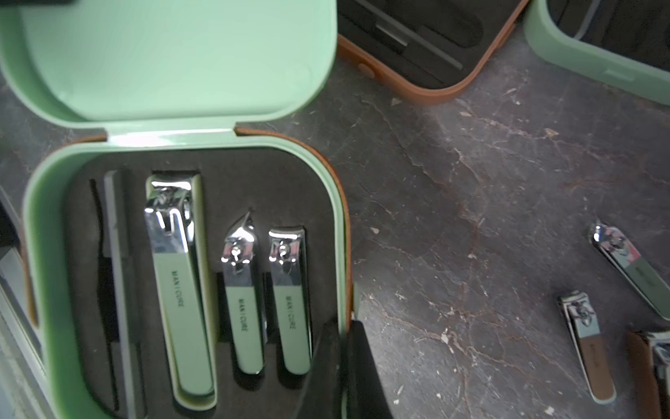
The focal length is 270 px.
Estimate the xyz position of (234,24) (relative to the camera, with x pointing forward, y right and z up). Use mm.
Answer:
(83, -31, 54)

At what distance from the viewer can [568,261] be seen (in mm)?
152

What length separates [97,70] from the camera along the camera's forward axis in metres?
0.087

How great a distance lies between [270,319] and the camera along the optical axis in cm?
10.3

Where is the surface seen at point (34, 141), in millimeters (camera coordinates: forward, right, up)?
(229, -246, 53)

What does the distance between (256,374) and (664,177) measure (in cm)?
22.5

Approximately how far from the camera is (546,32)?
0.135 meters

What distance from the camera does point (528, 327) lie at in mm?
157

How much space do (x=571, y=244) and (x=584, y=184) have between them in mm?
32

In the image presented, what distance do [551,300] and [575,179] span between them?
0.066 meters

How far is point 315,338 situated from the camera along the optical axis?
0.101 m

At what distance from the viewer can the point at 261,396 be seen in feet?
0.345

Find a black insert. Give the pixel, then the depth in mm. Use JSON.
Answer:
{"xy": [299, 189], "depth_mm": 92}

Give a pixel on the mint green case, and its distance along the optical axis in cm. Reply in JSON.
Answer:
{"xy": [181, 59], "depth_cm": 8.6}

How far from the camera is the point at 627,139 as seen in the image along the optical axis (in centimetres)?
14.4

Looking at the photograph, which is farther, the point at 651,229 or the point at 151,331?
the point at 651,229

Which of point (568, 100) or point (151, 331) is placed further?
point (568, 100)

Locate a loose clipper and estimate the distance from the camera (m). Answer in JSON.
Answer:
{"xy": [587, 350], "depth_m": 0.143}

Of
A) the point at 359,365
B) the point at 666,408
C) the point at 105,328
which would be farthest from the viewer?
the point at 666,408

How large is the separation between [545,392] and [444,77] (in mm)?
176
